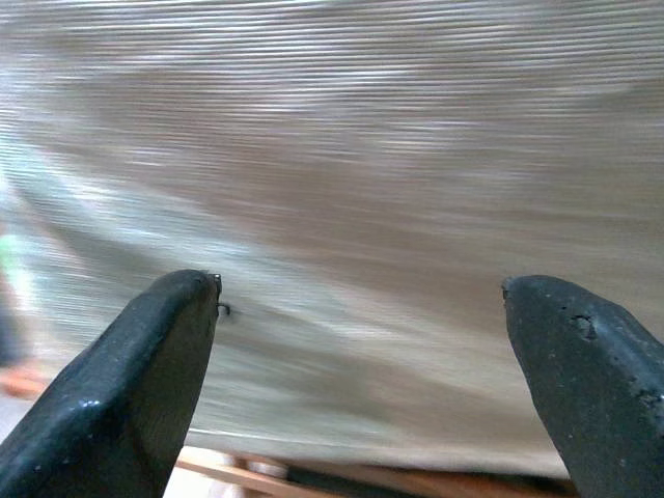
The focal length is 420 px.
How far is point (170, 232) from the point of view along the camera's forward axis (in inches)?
7.81

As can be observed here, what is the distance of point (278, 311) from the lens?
21.5 cm

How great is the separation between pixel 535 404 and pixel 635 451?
26 mm

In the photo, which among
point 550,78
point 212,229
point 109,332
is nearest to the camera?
point 109,332

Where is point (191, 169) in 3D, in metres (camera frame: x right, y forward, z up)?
(-0.060, 0.178, 0.032)

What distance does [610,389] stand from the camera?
0.211 ft

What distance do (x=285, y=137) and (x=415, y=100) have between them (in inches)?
1.96

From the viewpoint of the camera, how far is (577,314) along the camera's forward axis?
0.074 meters

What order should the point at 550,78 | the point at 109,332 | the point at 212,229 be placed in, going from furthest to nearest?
the point at 212,229, the point at 550,78, the point at 109,332

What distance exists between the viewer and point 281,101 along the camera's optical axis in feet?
0.495

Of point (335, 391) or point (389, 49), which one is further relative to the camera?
point (335, 391)

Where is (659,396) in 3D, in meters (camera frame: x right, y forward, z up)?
(0.045, 0.057, -0.021)

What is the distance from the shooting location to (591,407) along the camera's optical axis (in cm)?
6.9

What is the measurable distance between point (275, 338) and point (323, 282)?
5.0cm

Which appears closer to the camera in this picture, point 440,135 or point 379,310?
point 440,135

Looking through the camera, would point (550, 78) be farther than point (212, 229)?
No

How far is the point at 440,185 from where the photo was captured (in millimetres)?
154

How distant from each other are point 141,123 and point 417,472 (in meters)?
0.246

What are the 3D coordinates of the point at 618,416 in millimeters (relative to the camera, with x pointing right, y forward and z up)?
(43, 63, -26)

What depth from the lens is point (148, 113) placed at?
16.5 centimetres

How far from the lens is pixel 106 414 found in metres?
0.055

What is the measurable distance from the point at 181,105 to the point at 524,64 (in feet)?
0.399
